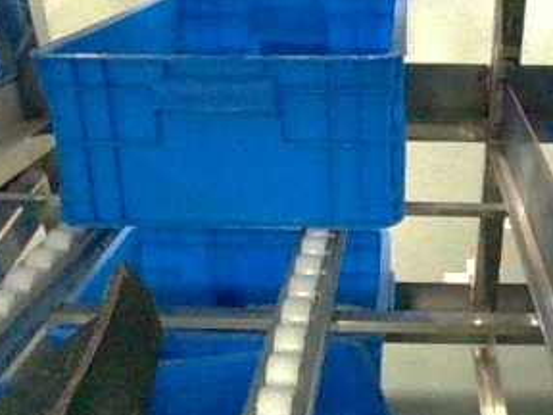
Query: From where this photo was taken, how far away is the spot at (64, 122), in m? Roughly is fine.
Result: 0.71
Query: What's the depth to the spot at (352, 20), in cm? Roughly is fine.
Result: 105
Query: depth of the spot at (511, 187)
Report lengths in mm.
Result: 889
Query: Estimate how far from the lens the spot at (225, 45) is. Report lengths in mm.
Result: 1085
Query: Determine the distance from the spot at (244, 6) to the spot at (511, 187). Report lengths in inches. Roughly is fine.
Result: 17
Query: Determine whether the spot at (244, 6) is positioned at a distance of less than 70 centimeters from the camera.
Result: no
